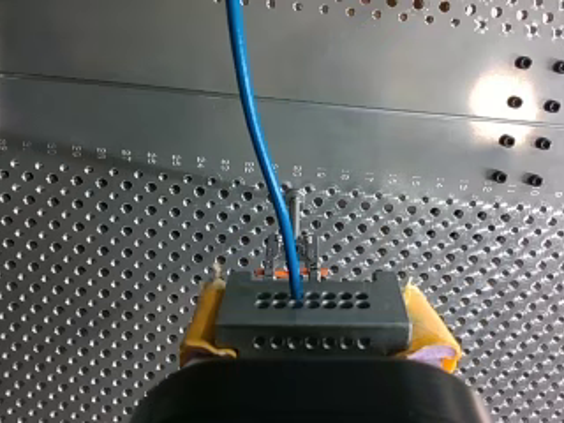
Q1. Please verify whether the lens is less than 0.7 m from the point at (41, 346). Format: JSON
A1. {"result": true}

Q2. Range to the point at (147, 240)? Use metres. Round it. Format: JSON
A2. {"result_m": 0.46}

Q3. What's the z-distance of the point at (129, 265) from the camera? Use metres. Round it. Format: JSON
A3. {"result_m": 0.47}

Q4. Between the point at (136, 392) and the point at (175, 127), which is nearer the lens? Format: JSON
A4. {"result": "point at (175, 127)"}

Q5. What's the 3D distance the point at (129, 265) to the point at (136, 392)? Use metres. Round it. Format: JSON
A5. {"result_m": 0.13}

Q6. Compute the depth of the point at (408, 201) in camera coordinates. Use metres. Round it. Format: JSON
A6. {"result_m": 0.44}

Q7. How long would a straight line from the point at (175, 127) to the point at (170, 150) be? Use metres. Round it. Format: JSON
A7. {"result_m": 0.02}

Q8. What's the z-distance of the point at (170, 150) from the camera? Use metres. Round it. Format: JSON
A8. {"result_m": 0.44}

